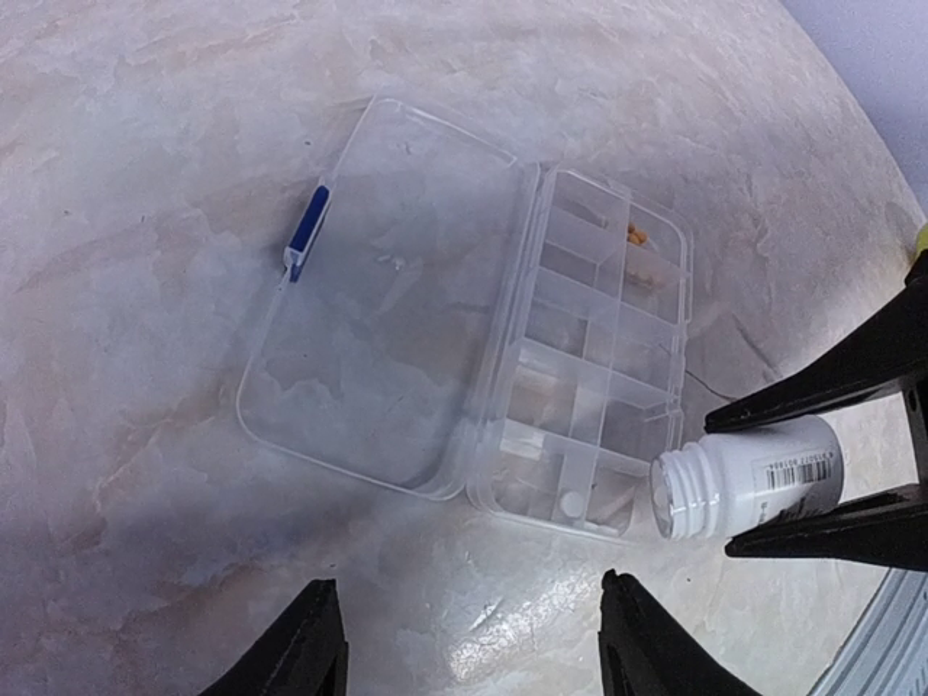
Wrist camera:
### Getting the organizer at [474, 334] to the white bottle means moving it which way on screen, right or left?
Right.

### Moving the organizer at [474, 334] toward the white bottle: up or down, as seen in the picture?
Down.

